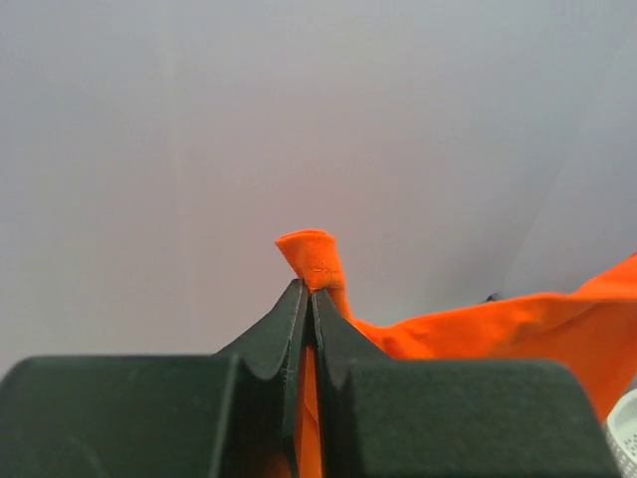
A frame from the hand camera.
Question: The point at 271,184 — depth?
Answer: It's roughly 540 mm from the lens.

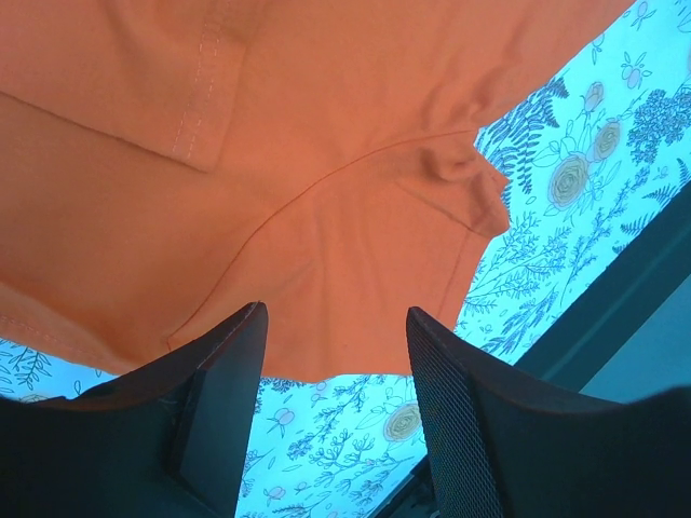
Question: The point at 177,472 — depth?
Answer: It's roughly 71 mm from the lens.

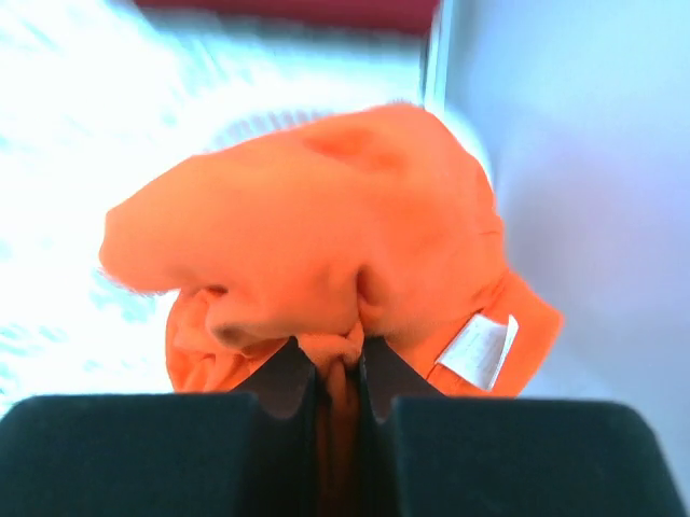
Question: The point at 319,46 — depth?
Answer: It's roughly 384 mm from the lens.

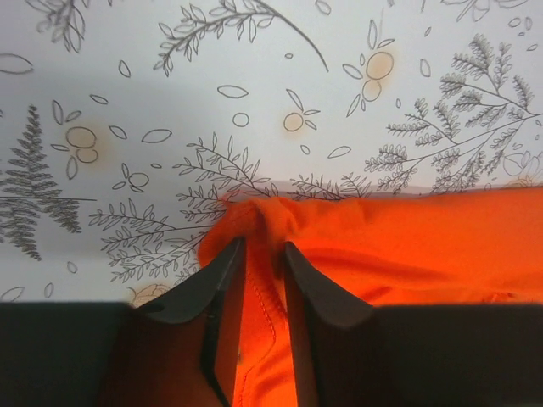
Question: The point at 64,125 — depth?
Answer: It's roughly 108 mm from the lens.

